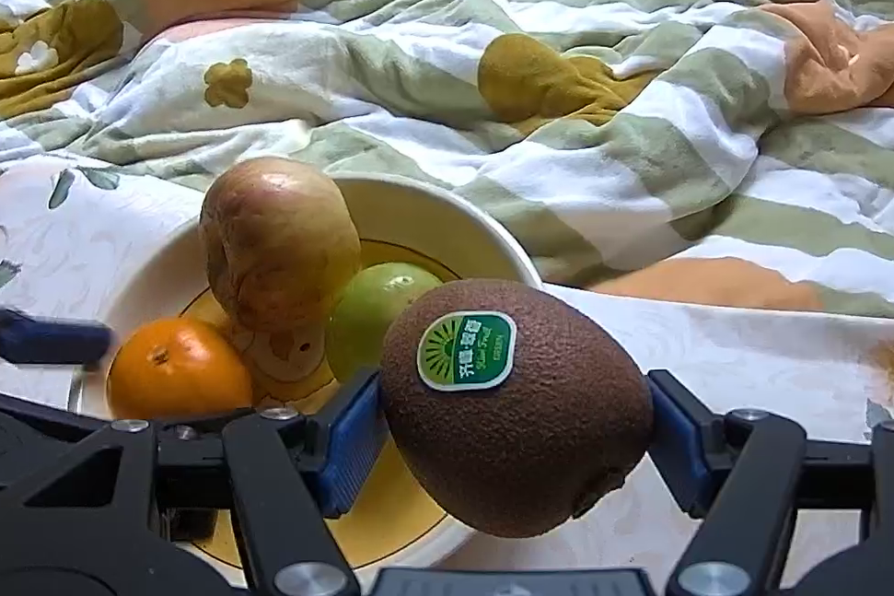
1. Can you estimate how wide the brown kiwi at <516, 406> actually is?
5.1cm
2. What's the 3D distance the brown kiwi at <516, 406> to the plate at <464, 225>?
17.8cm
3. How far is the plate at <464, 225> from where the picture was taken?
28.8cm
4. depth from camera for the brown kiwi at <516, 406>
11.3cm
